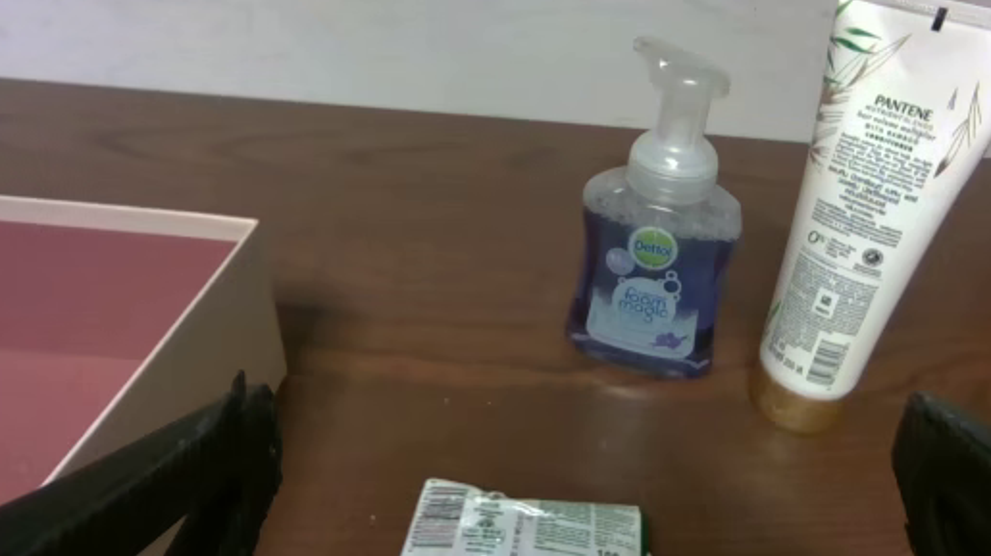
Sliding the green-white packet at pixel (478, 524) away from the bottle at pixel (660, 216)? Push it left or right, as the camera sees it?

left

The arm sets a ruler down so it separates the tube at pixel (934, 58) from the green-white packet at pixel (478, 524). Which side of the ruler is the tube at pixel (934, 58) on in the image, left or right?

right

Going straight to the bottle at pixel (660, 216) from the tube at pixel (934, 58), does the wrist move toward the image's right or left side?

left

